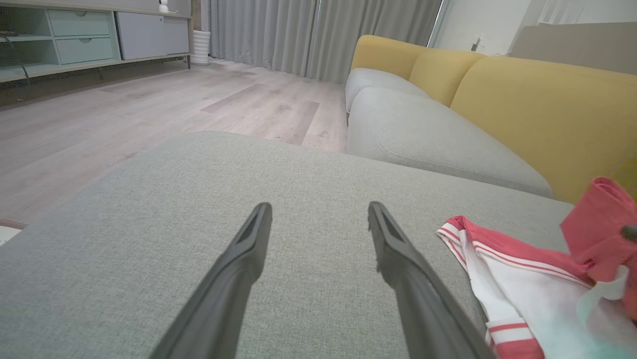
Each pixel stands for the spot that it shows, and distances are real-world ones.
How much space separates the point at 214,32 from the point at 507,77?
12.448 ft

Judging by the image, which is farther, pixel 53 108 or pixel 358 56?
pixel 358 56

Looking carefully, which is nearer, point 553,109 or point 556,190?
point 556,190

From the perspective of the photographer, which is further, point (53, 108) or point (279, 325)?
point (53, 108)

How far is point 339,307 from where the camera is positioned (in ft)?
0.690

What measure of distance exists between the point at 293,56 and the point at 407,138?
3353 mm

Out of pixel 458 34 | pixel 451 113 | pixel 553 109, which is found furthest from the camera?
pixel 458 34

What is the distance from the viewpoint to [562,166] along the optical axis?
71.5cm

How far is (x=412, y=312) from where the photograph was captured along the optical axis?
6.6 centimetres

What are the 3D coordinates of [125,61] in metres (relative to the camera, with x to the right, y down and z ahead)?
(-1.479, -0.984, 1.789)

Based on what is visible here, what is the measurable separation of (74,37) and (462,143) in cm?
219.4

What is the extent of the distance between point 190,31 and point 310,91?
4.567 feet

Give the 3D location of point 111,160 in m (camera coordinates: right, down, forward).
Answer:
(-0.848, -0.120, 0.965)

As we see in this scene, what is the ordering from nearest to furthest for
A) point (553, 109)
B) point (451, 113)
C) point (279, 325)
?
point (279, 325) < point (553, 109) < point (451, 113)

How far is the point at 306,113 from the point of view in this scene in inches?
79.22

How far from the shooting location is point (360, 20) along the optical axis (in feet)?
10.452

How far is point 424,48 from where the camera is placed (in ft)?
8.322

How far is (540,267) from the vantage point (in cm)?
24.7

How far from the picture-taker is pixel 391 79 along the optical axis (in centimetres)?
208.0

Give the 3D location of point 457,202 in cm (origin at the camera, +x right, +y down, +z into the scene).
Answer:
(22.1, 2.0, 38.2)

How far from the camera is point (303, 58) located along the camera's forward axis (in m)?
3.495

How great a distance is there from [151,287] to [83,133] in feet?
4.520

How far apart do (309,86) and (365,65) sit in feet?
2.446
